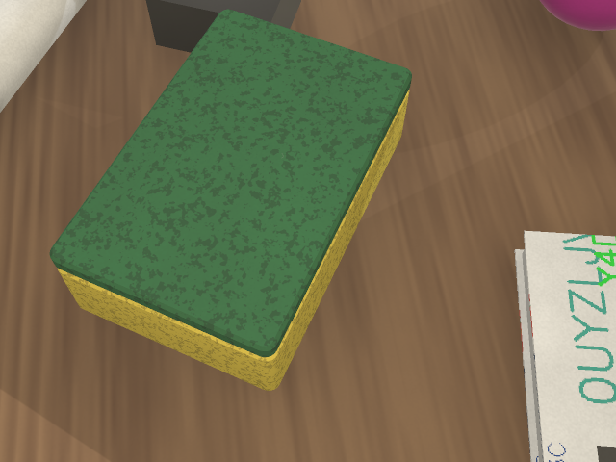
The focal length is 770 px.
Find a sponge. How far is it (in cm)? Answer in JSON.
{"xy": [238, 196], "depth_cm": 21.4}
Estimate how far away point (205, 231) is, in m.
0.209
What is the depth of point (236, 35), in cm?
24.6
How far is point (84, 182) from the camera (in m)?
0.256
